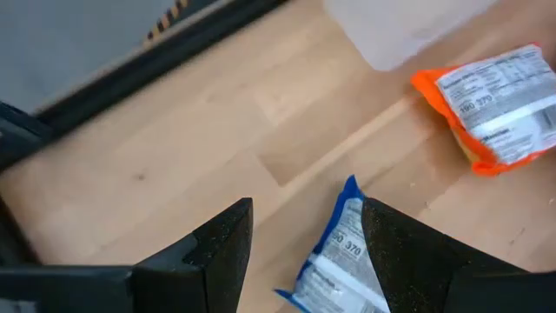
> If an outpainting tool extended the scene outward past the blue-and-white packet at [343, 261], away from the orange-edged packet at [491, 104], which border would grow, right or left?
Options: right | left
left
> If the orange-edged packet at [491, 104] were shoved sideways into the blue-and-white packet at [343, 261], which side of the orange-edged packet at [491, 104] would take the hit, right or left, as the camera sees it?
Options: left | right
left
